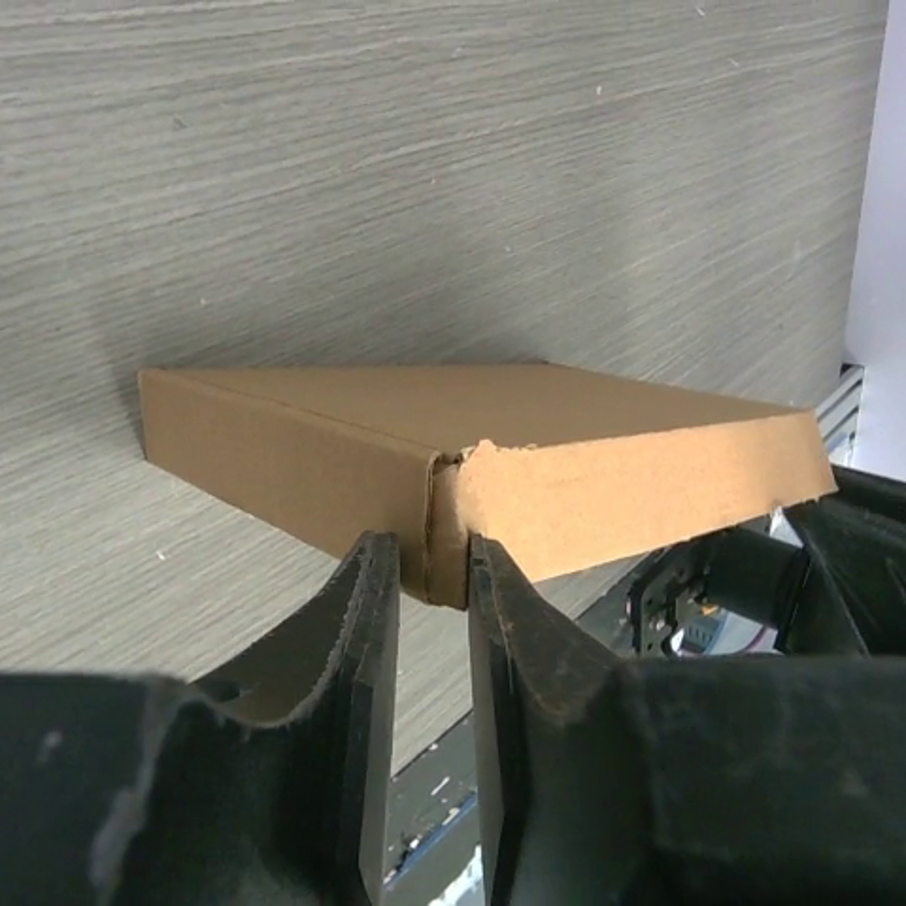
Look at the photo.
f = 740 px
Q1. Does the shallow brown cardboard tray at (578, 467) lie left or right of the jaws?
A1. right

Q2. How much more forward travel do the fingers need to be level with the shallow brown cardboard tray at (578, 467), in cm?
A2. 2.5 cm

